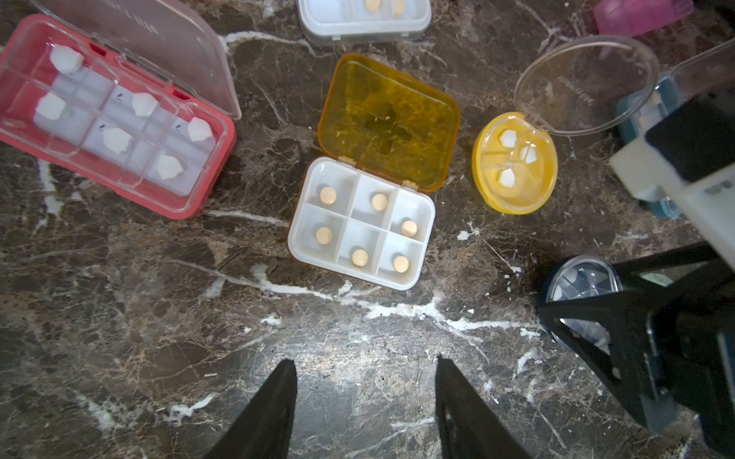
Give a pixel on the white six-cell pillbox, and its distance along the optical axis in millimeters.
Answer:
[362, 227], 185 millimeters

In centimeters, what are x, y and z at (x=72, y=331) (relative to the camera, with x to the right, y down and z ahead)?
(-17.3, 5.7, 15.2)

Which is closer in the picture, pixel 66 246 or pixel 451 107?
pixel 66 246

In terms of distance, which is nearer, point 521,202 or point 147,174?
point 147,174

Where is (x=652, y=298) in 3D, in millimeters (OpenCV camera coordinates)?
(147, 33, 131)

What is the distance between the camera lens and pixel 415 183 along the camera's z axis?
200 millimetres

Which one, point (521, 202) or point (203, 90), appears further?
point (521, 202)

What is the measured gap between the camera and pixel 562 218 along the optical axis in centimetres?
23.0

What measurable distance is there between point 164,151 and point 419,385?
0.760 feet

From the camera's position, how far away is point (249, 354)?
0.173 meters

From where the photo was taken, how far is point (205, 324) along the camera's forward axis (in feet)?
0.549

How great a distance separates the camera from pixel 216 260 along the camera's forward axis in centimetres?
16.9

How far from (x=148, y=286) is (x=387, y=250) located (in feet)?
0.507

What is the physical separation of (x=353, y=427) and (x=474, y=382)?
4.01 inches

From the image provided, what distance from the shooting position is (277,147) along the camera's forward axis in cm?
17.8

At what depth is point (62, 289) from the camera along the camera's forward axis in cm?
15.1

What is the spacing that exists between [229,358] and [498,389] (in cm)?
21.0

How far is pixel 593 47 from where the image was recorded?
0.147 meters
